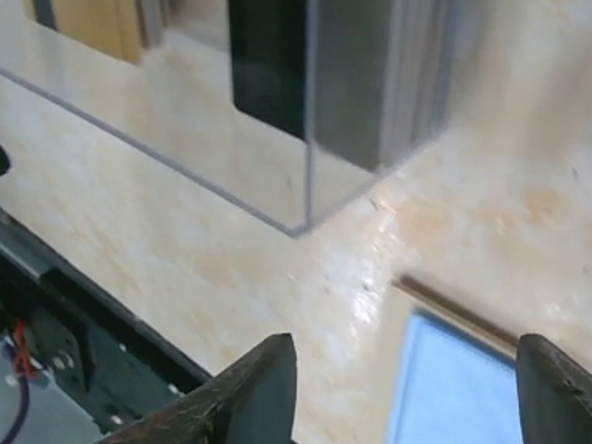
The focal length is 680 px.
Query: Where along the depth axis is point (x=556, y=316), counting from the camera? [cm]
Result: 20.3
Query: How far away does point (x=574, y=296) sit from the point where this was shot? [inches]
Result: 7.7
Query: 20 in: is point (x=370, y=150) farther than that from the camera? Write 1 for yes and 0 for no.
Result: 0
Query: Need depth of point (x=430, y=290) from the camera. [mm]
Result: 238
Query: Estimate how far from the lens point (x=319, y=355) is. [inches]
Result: 12.0
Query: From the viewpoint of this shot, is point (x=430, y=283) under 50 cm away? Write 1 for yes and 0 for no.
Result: 1
